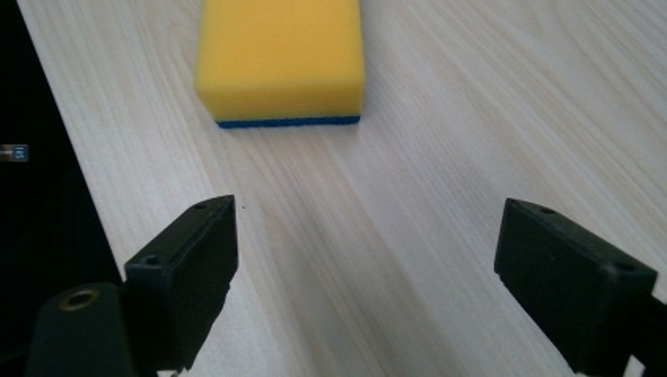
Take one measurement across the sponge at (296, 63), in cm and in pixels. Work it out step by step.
Real span ≈ 6.8 cm
Edge pixels: (197, 63), (362, 63)
Span in pixels = 362 - 197 = 165 px
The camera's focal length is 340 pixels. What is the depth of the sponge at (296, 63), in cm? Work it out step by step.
Distance = focal length * real span / span in pixels = 340 * 6.8 / 165 = 14.0 cm
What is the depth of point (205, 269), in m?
0.076
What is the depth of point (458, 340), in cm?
14.2
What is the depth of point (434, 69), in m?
0.176
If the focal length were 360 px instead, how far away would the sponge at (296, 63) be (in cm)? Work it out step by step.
Distance = focal length * real span / span in pixels = 360 * 6.8 / 165 = 14.8 cm
